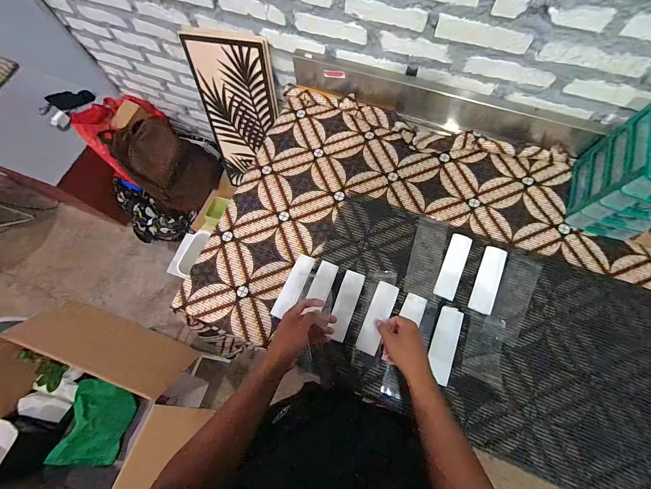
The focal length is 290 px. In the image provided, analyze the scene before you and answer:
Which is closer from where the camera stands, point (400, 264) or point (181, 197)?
point (400, 264)

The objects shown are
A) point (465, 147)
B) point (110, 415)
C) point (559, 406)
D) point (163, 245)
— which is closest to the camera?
point (559, 406)

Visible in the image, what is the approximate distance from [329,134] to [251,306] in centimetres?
52.8

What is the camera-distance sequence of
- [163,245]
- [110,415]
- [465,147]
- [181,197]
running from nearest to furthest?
[465,147] → [110,415] → [181,197] → [163,245]

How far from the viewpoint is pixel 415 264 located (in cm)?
68.3

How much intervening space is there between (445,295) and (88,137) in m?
1.60

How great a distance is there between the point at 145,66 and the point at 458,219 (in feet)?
4.55

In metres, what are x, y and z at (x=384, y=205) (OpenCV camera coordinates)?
(0.152, -0.100, 0.752)

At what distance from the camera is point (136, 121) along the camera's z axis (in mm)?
1335

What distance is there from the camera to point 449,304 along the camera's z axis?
64.8 cm

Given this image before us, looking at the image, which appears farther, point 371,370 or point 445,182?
point 445,182

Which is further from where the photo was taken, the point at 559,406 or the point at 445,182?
the point at 445,182

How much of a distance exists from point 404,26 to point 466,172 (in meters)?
0.38

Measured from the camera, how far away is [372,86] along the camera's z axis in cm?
84.4

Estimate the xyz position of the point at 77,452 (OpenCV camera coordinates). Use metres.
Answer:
(-0.700, 0.588, 0.824)

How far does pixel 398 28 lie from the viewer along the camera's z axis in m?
0.68

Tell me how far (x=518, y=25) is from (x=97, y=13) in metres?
1.37

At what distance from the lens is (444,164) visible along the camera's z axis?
0.79 metres

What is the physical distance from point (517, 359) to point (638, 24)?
0.66 meters

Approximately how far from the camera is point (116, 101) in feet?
4.76

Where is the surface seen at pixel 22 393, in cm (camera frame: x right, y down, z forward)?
(-88.8, 43.6, 85.5)

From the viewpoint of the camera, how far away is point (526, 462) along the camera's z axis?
543 mm

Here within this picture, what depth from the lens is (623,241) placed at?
68.7 centimetres
